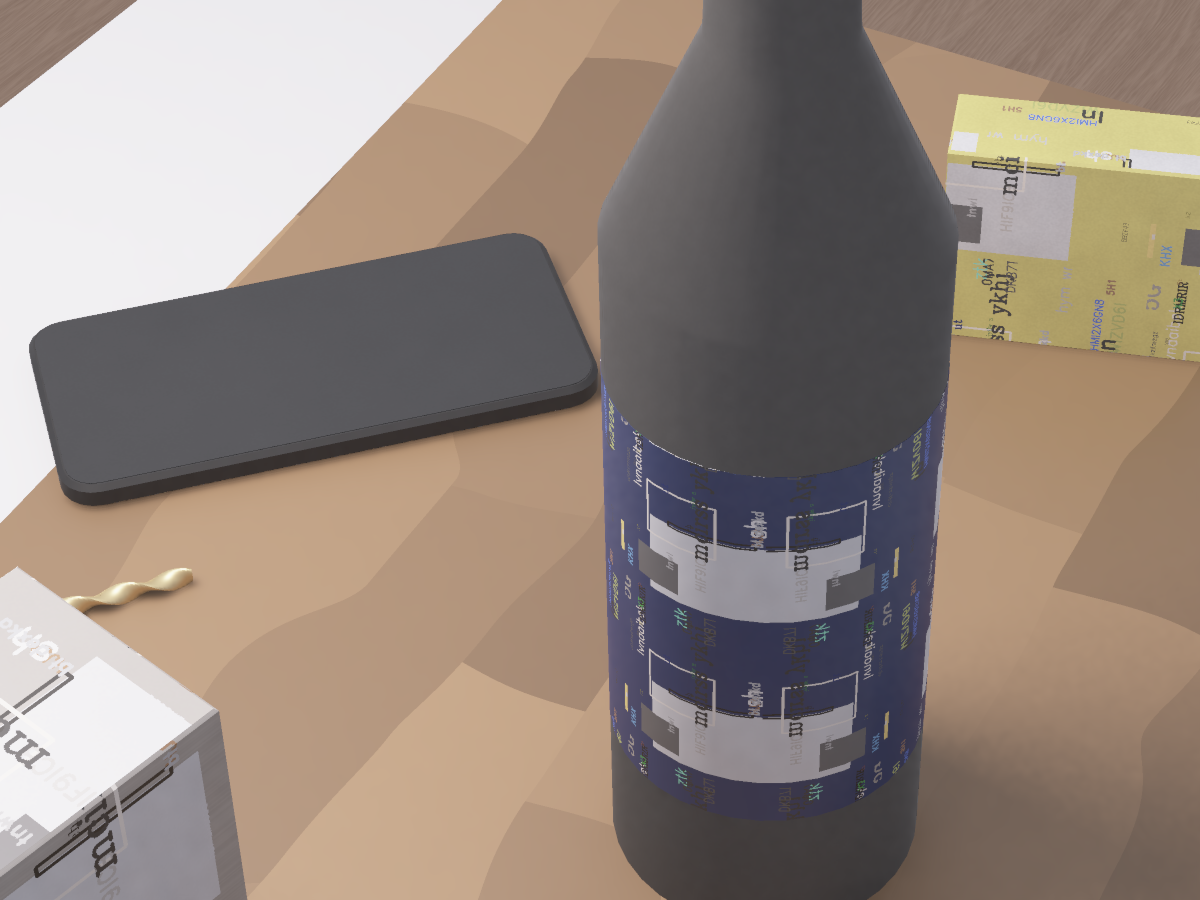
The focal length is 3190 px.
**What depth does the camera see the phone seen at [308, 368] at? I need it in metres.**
Approximately 0.911 m

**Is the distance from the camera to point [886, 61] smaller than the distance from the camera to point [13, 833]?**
No

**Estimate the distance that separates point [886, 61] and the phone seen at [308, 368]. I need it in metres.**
Approximately 0.234 m

